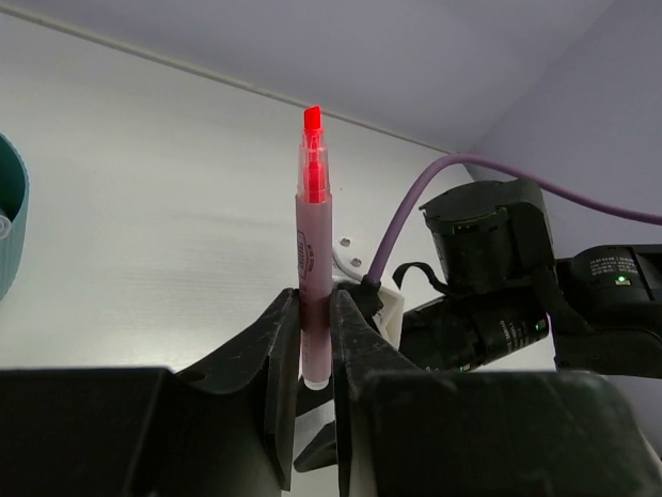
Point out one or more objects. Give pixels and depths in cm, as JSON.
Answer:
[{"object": "pink marker", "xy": [313, 235], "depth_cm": 12.5}]

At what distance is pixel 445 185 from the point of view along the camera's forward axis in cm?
79.2

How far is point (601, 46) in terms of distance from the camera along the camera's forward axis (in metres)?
0.771

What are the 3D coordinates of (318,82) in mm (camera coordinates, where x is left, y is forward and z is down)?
(21, 721, -285)

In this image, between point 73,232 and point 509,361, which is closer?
point 73,232

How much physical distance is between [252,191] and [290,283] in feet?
0.420

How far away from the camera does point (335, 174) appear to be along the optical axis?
2.001 feet

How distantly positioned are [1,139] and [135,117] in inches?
8.99

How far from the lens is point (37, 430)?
3.1cm

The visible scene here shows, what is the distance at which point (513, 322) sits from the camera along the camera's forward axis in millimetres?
272

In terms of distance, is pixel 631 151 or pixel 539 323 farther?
pixel 631 151

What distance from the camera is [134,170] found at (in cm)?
41.4

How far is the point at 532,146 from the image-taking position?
86.8 cm

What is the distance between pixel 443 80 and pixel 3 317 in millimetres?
777

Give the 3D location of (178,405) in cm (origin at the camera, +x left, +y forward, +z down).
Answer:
(1.5, 4.1, 1.5)

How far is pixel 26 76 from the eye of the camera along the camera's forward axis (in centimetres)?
41.4

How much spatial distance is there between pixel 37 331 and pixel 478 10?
0.765 metres
